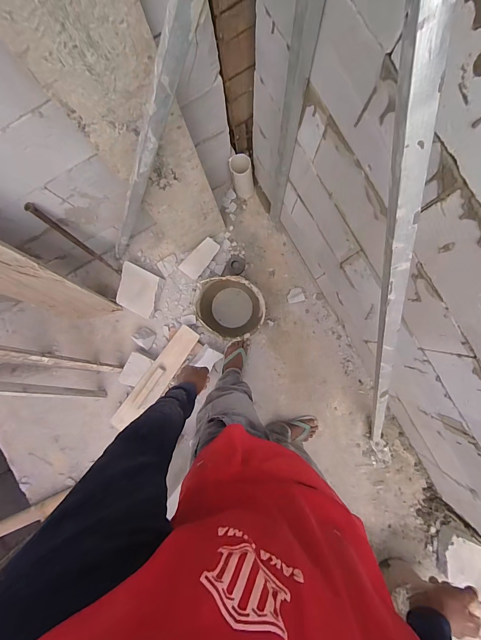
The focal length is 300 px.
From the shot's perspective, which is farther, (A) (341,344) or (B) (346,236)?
(A) (341,344)

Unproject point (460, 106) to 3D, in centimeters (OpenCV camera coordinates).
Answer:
(27.9, -27.1, 38.0)

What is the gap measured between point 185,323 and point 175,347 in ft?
0.394

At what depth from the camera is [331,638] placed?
0.659 feet

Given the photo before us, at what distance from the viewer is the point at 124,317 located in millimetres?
1412

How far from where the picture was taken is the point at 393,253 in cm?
48.4

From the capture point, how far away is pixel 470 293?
0.540m

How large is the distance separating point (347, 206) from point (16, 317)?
152.5 cm

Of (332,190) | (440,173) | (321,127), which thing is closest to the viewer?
(440,173)

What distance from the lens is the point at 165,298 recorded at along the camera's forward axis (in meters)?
1.414

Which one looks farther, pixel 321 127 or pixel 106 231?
pixel 106 231

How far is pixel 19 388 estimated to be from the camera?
98.8cm

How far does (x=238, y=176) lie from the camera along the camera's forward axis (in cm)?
127.5

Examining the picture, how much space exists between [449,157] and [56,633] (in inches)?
24.16

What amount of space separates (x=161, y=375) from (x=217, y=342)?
0.290 meters

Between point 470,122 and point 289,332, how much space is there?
107.2cm

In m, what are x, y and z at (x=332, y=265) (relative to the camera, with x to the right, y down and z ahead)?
(0.336, -0.198, 1.093)

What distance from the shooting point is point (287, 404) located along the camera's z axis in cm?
140.2

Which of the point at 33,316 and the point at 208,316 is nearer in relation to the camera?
the point at 208,316

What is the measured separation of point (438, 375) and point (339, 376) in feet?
1.965

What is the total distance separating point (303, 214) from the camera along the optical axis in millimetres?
1072

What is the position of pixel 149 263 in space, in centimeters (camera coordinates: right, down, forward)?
(-42.6, -26.4, 140.3)

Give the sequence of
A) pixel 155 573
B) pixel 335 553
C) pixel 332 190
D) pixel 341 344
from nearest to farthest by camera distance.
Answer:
1. pixel 155 573
2. pixel 335 553
3. pixel 332 190
4. pixel 341 344
